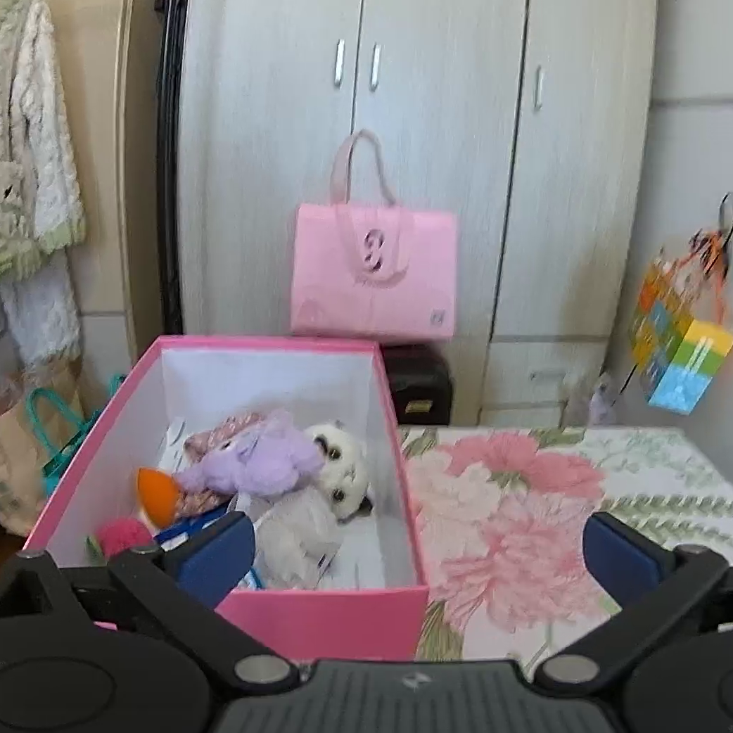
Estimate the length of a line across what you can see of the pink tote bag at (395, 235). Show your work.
True size: about 31.2 cm
Opposite edges: (296, 230), (456, 239)
Size in the image = sqrt((456 - 296)^2 + (239 - 230)^2) = 160 px
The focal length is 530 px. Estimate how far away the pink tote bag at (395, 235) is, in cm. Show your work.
Distance from the camera = focal length * true size / size in the image = 530 * 31.2 / 160 = 103.3 cm
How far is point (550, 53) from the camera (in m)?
0.941
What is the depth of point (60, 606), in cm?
6.6
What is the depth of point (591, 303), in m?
1.256
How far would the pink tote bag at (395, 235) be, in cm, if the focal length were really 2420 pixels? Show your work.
Distance from the camera = focal length * true size / size in the image = 2420 * 31.2 / 160 = 471.9 cm
